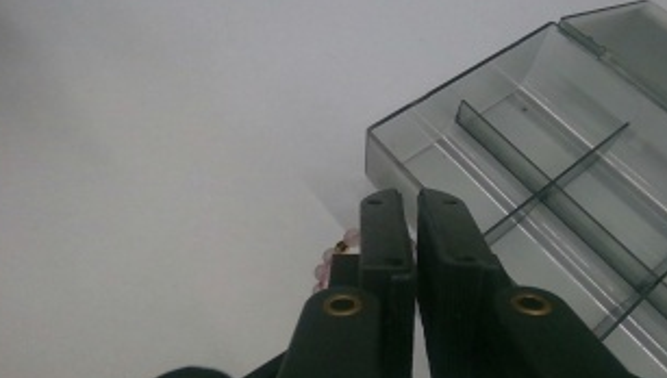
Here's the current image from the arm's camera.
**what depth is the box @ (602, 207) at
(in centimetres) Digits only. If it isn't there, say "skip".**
22.9

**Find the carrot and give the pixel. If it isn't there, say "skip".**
skip

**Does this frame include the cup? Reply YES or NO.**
NO.

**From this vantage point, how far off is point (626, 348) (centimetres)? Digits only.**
19.2

